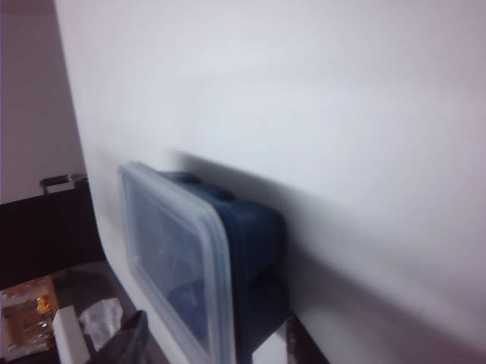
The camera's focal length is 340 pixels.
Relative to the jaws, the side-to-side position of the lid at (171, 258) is 2.5 centimeters to the left.
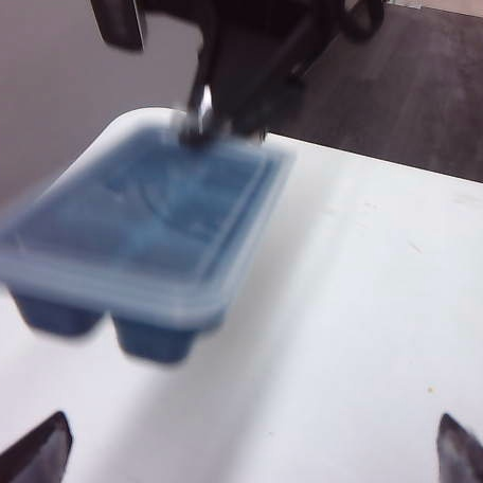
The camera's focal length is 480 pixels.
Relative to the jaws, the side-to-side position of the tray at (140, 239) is 4.5 centimeters to the left.
